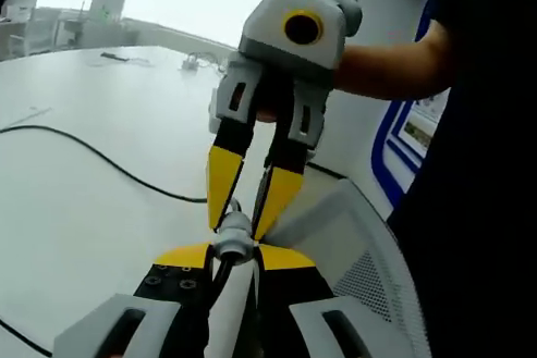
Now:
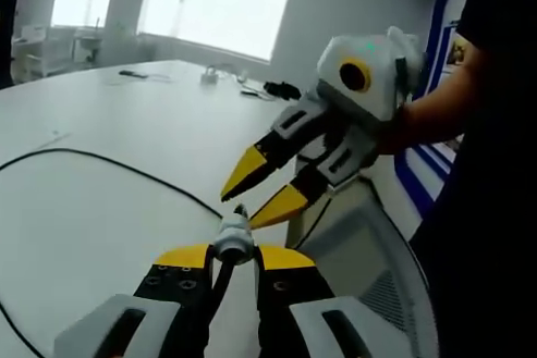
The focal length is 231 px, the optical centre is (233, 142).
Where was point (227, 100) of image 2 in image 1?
[206, 87]
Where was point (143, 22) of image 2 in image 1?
[128, 7]
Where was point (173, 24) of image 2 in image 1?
[158, 11]
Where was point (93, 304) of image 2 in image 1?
[62, 284]
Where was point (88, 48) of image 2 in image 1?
[72, 30]
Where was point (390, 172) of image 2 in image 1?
[366, 170]
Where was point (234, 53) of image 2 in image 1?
[217, 43]
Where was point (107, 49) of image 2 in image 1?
[90, 33]
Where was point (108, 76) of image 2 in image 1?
[90, 57]
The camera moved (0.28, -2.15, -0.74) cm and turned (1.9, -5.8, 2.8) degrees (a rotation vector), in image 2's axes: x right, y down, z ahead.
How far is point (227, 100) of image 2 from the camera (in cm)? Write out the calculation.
Match in image 1: (206, 87)
Lens distortion: small
Corrected for the turn = (206, 87) rotated by (-1.9, 5.8, -2.8) degrees = (227, 96)
Disparity in y = 96 − 100 = -4 px, too small to triangulate
Depth ≈ 113.4 cm
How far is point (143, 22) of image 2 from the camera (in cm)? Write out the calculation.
Match in image 1: (128, 7)
Lens distortion: too large to triangulate
Depth ≈ 246.8 cm
